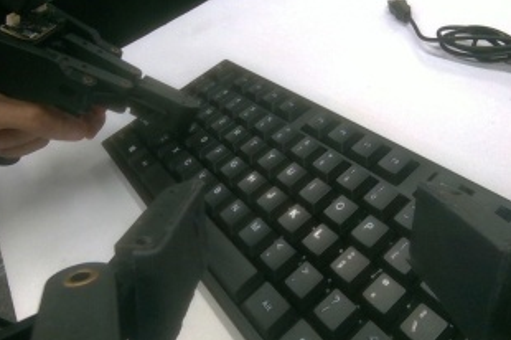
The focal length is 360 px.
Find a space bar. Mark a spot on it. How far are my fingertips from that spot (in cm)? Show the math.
Where the fingertips would meet: pixel (304, 200), depth ≈ 11.2 cm
Space bar: pixel (236, 274), depth ≈ 17.1 cm
Ahead = object depth − fingertip depth = 17.1 − 11.2 = 5.9 cm
Right of the fingertips ≈ -2.8 cm
Down from the fingertips ≈ 3.9 cm
Distance = √(ahead² + right² + down²) = √(5.9² + (-2.8)² + 3.9²) = 7.6 cm
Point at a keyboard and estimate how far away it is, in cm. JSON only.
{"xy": [337, 314], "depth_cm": 14.6}
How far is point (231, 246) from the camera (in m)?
0.183
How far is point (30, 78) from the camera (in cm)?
20.2
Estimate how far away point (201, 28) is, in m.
0.421
